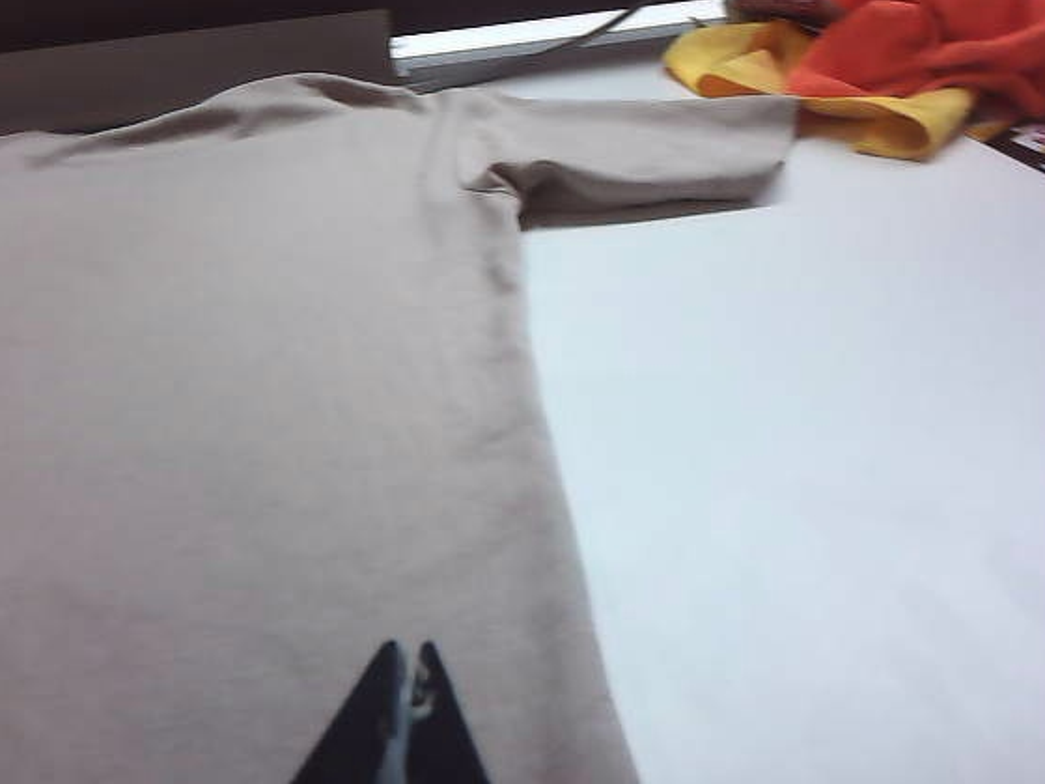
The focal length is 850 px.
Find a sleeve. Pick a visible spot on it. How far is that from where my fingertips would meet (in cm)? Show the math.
Where the fingertips would meet: pixel (403, 663), depth ~ 9.6 cm
Sleeve: pixel (648, 148), depth ~ 55.8 cm
Ahead = object depth - fingertip depth = 55.8 - 9.6 = 46.2 cm
Right of the fingertips ~ 11.8 cm
Down from the fingertips ~ -15.9 cm
Straight-line distance = sqrt(ahead**2 + right**2 + down**2) = sqrt(46.2**2 + 11.8**2 + (-15.9)**2) = 50.3 cm
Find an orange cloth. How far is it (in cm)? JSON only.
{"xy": [943, 10], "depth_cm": 55.3}
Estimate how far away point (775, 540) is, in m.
0.28
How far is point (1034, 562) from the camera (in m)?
0.26
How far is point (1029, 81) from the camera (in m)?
0.54
